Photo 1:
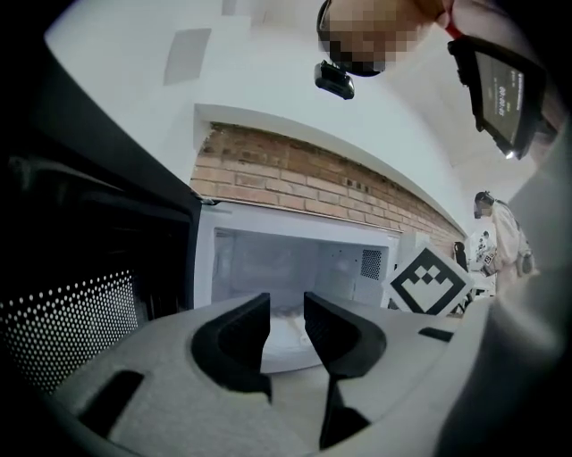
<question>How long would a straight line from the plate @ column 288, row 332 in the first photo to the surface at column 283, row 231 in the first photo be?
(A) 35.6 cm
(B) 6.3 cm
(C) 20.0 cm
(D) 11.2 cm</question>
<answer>C</answer>
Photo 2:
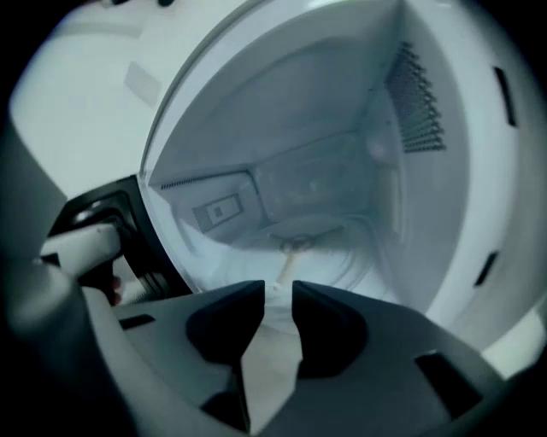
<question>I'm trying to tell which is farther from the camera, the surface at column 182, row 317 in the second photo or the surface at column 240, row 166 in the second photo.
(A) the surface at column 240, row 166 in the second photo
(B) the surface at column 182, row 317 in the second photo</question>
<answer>A</answer>
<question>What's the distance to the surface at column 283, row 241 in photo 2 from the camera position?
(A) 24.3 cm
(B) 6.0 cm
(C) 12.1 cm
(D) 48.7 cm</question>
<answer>A</answer>
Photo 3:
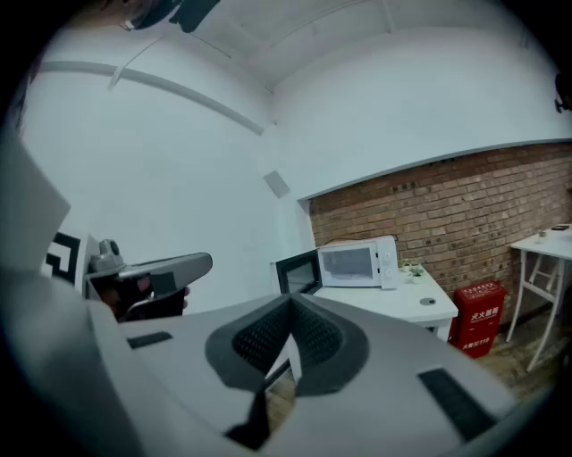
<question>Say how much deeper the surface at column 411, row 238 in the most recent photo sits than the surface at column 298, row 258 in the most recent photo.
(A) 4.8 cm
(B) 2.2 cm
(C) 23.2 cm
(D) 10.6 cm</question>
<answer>D</answer>
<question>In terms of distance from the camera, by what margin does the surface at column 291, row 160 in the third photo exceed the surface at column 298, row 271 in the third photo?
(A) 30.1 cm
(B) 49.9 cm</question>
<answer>B</answer>
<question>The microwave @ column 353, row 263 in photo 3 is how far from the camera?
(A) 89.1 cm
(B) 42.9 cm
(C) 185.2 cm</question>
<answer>A</answer>
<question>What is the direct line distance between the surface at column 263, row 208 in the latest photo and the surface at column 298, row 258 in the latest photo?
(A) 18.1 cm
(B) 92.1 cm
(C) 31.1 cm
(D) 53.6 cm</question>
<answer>D</answer>
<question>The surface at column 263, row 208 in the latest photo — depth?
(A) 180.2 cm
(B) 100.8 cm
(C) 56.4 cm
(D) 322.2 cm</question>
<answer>B</answer>
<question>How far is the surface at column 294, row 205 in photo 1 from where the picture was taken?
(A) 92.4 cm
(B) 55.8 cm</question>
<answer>B</answer>
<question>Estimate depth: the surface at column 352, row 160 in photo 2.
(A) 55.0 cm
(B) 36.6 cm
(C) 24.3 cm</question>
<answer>C</answer>
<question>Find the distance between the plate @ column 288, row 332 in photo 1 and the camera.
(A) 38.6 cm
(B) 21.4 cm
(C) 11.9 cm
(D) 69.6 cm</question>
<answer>B</answer>
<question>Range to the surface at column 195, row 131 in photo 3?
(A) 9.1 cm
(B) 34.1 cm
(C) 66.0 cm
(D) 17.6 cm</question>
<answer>C</answer>
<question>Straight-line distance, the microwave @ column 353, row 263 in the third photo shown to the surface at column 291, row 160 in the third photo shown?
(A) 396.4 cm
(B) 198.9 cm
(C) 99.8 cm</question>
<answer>C</answer>
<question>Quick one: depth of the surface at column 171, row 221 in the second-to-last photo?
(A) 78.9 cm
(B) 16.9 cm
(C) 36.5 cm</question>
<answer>B</answer>
